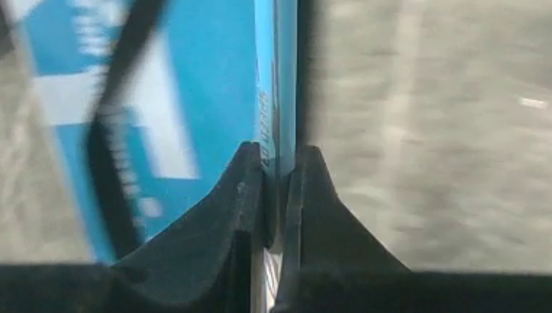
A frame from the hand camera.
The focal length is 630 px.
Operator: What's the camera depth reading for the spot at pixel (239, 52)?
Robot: 10.4 inches.
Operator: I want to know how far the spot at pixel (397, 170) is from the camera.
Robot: 10.0 inches.
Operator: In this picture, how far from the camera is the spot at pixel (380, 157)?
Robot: 10.1 inches.
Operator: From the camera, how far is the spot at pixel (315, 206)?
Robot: 4.1 inches.
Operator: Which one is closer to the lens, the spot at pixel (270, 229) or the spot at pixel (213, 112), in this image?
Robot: The spot at pixel (270, 229).
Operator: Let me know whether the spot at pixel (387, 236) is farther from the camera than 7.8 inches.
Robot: Yep.
